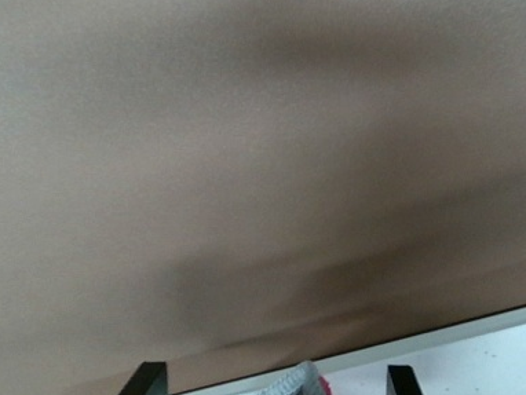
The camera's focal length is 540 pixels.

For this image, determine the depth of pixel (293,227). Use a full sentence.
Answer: From the viewpoint of this photo, pixel (293,227) is 175 mm away.
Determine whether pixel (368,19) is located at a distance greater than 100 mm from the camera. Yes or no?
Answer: Yes.
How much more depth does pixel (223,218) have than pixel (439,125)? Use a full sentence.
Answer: From the camera, pixel (223,218) is more distant than pixel (439,125) by 24 mm.
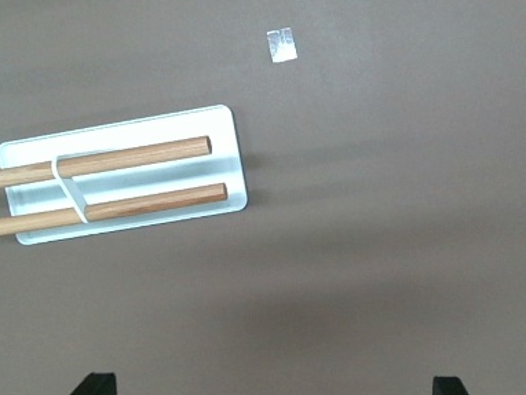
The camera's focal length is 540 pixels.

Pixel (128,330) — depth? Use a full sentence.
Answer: The distance from the camera to pixel (128,330) is 576 mm.
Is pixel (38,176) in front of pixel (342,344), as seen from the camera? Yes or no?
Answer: Yes.
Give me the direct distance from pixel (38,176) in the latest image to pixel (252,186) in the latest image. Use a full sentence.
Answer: Pixel (38,176) in the latest image and pixel (252,186) in the latest image are 201 mm apart.
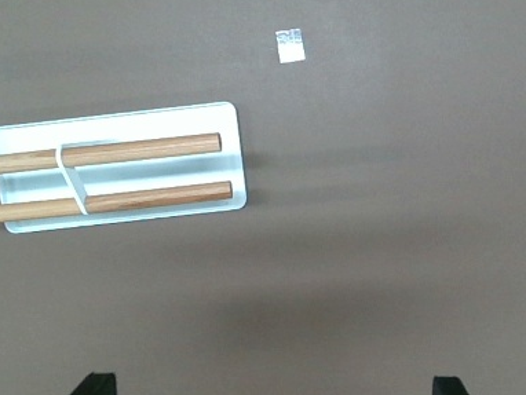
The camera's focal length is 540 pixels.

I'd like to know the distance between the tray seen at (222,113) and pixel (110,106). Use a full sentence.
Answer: The tray seen at (222,113) and pixel (110,106) sit about 110 mm from each other.
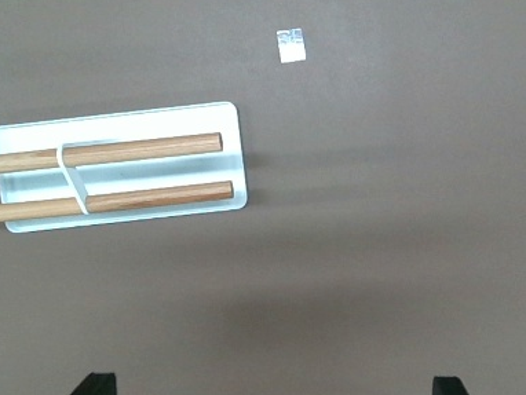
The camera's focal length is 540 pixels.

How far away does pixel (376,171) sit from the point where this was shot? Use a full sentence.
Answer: The camera depth at pixel (376,171) is 527 mm.
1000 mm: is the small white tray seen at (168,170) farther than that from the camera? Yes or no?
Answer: No.
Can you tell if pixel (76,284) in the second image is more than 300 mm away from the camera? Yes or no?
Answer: Yes.
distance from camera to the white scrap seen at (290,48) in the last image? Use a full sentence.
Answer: From where the picture was taken, the white scrap seen at (290,48) in the last image is about 517 mm away.
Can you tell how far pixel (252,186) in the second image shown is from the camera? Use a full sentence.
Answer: The z-distance from the camera to pixel (252,186) in the second image shown is 542 mm.
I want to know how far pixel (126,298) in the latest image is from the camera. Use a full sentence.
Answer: Pixel (126,298) in the latest image lies at roughly 560 mm from the camera.
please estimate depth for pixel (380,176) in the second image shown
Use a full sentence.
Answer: Seen from the camera, pixel (380,176) in the second image shown lies at a depth of 526 mm.
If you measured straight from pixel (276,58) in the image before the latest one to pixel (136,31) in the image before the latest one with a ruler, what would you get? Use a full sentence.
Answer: A straight line from pixel (276,58) in the image before the latest one to pixel (136,31) in the image before the latest one would be 137 mm long.
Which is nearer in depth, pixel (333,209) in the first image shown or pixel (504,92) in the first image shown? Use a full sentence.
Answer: Of pixel (333,209) in the first image shown and pixel (504,92) in the first image shown, nearest the camera position is pixel (504,92) in the first image shown.
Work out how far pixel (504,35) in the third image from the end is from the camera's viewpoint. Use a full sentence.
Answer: In camera coordinates, pixel (504,35) in the third image from the end has a depth of 495 mm.
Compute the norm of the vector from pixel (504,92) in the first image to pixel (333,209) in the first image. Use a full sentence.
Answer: The distance of pixel (504,92) in the first image from pixel (333,209) in the first image is about 63 mm.
